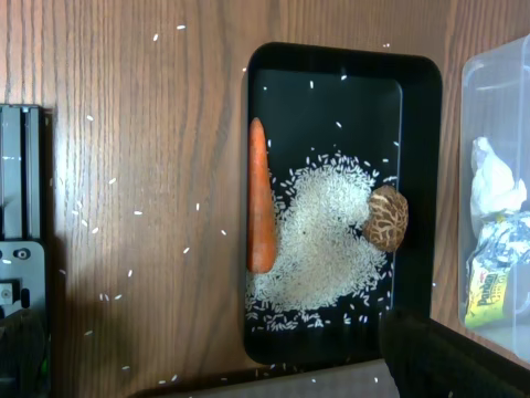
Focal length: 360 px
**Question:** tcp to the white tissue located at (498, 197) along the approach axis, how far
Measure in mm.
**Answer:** The white tissue located at (498, 197) is 257mm ahead.

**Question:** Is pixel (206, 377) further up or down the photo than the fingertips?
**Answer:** In the photo, pixel (206, 377) appears further down.

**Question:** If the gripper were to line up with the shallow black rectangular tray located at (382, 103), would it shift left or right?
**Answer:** Confirmed: right.

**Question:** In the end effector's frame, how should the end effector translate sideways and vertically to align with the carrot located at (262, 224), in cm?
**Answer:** It's 4.3cm right and 8.3cm down in the gripper's frame.

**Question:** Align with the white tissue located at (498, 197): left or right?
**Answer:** The white tissue located at (498, 197)? right.

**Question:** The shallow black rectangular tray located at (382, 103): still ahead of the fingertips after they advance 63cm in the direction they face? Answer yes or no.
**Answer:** no

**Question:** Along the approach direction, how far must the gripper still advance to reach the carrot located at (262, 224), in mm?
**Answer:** Close to 198mm.

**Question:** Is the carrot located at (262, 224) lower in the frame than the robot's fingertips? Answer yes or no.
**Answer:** No.

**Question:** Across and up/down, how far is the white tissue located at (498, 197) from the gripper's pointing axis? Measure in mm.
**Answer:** Go 292mm right and 85mm down.

